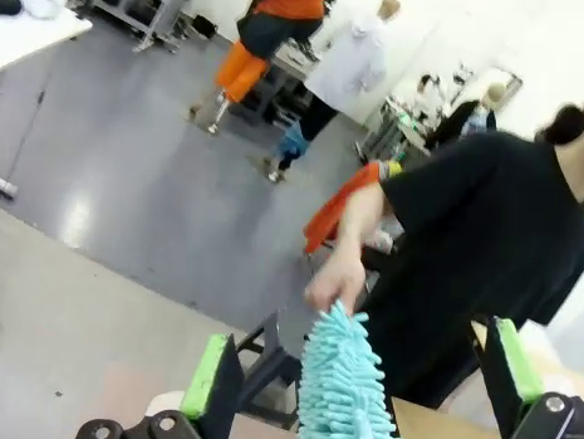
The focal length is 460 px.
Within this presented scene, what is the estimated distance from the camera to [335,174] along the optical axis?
4.422 m

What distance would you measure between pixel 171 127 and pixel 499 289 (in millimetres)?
2896

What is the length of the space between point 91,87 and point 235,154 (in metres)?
1.231

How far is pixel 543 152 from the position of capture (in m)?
0.739

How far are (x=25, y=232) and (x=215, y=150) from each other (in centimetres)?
183.0

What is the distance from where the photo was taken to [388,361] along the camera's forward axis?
0.879 m

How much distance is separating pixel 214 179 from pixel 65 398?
1933mm

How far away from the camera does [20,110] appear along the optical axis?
2.321 meters

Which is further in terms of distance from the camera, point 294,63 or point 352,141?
point 352,141

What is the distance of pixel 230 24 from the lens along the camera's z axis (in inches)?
213.06

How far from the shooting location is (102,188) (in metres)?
2.308

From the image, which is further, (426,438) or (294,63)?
(294,63)

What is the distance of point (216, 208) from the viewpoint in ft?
9.219

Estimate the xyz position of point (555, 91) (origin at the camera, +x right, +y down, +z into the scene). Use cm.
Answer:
(290.4, -140.7, 430.6)

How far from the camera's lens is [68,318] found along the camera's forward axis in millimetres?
1592

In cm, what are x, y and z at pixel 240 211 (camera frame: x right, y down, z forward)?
(-33.4, -4.7, 293.3)

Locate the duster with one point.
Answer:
[346, 406]

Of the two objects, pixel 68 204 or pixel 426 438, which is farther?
pixel 68 204
